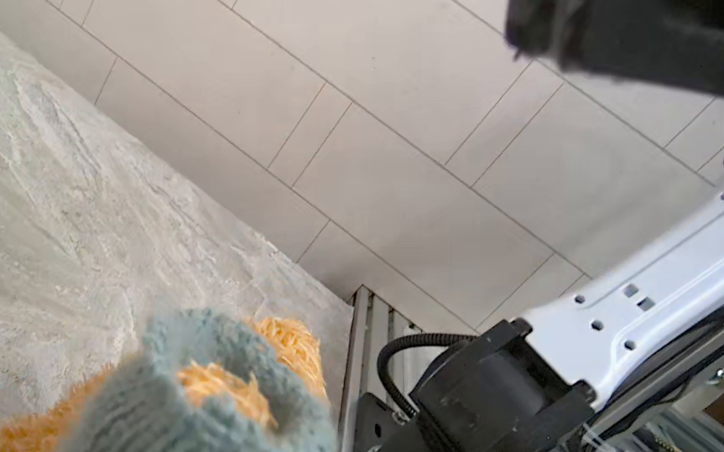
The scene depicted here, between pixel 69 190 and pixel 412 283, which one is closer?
pixel 69 190

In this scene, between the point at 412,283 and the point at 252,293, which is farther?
the point at 412,283

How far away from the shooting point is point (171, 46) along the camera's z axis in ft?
2.195

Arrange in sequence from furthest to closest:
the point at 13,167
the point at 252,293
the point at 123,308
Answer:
1. the point at 252,293
2. the point at 13,167
3. the point at 123,308

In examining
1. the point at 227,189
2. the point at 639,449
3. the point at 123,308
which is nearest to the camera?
the point at 123,308

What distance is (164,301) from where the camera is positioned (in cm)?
44.3

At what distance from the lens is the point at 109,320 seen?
1.248 ft

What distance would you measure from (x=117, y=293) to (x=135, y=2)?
0.407 metres

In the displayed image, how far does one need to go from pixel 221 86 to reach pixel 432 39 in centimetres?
24.3

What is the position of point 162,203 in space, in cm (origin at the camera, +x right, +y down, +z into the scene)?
(-20.7, -2.2, 55.8)

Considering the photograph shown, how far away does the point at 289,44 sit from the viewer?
67.0 cm

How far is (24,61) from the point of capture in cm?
58.3

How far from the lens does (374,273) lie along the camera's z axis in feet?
2.477

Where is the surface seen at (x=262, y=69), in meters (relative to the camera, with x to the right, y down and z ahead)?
(-0.123, -0.176, 0.679)

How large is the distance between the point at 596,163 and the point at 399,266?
22.7 centimetres

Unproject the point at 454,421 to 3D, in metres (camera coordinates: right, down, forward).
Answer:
(0.052, 0.117, 0.391)

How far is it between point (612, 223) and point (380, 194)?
242 mm

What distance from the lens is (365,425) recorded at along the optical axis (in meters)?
0.489

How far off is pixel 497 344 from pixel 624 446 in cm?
61.4

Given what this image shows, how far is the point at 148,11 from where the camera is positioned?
2.154 ft

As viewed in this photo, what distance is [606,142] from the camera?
0.706 meters

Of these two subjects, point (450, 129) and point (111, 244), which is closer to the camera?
point (111, 244)

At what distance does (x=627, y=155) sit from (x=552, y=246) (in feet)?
0.372
